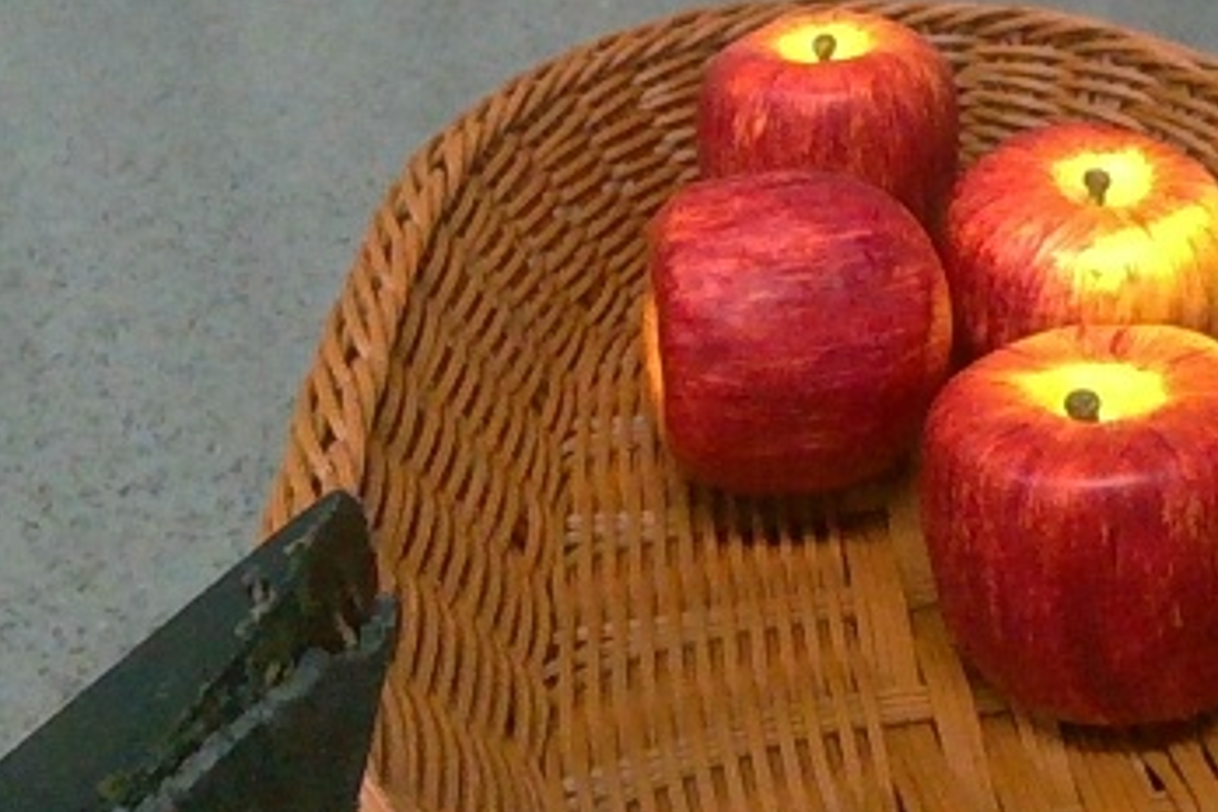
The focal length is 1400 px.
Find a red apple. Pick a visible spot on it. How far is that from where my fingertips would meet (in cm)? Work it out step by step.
Where the fingertips would meet: pixel (930, 508), depth ≈ 10.2 cm
Red apple: pixel (827, 89), depth ≈ 34.1 cm
Forward = object depth - fingertip depth = 34.1 - 10.2 = 23.9 cm
Right of the fingertips ≈ -0.4 cm
Down from the fingertips ≈ -5.2 cm
Straight-line distance = sqrt(forward^2 + right^2 + down^2) = sqrt(23.9^2 + (-0.4)^2 + (-5.2)^2) = 24.5 cm
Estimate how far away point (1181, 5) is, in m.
0.615
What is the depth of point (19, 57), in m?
0.544
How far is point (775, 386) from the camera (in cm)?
27.4
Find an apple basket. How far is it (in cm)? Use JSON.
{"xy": [694, 778], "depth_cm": 24.6}
